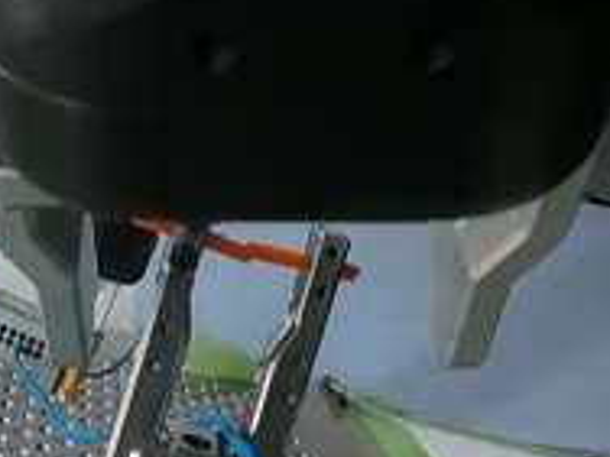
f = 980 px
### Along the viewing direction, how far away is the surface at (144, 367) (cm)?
roughly 17.0 centimeters

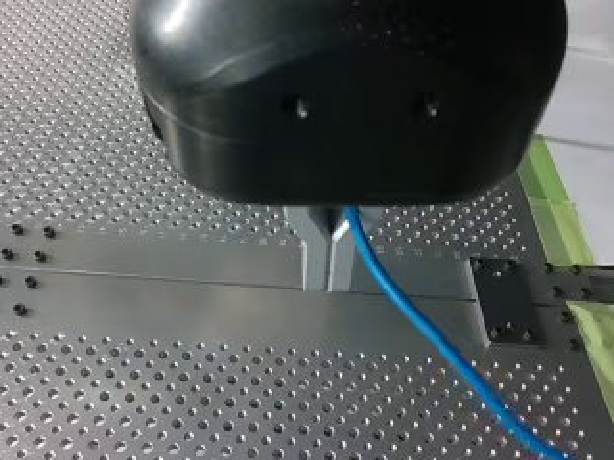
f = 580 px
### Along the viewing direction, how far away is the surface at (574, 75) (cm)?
roughly 87.6 centimeters

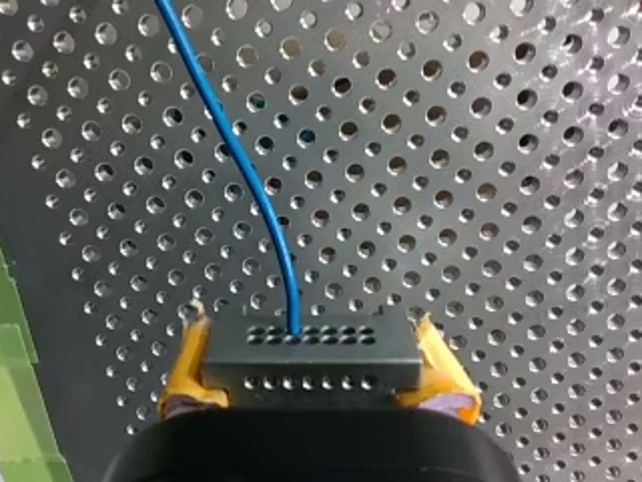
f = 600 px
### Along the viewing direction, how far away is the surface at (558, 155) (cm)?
roughly 28.8 centimeters

